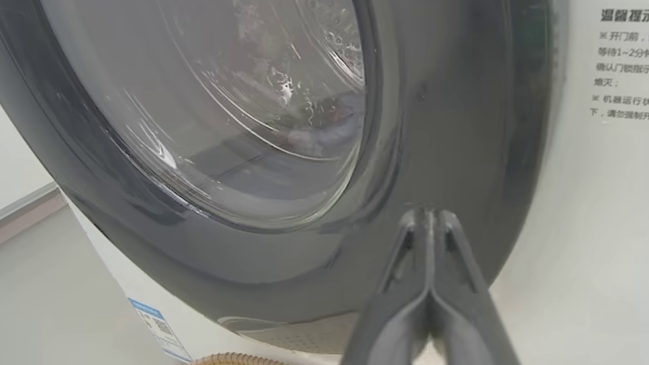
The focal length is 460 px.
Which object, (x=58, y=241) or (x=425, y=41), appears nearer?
(x=425, y=41)

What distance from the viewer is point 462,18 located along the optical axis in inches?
7.28

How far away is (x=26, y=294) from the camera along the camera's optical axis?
0.998 m

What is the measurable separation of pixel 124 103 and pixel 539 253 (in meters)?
0.361

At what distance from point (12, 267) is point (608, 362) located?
1.218m

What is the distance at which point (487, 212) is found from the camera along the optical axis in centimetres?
21.5

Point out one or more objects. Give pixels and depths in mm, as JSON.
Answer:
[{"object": "door", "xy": [468, 79], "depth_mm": 194}, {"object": "white warning label", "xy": [634, 66], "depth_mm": 180}]

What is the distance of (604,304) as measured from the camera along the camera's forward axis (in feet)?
0.786

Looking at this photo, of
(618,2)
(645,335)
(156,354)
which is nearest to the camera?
(618,2)

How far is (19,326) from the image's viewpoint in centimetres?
89.9

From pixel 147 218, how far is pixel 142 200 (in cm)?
1.7

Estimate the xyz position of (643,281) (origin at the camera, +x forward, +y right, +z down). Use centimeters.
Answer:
(22.0, 17.4, 5.4)

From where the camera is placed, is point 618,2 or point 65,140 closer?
point 618,2

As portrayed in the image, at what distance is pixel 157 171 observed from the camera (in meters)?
0.429

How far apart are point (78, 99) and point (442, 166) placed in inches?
13.28

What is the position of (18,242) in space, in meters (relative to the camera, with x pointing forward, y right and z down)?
(1.235, -0.732, 0.150)

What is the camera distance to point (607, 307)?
0.240 m

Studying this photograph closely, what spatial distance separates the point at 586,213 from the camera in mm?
221
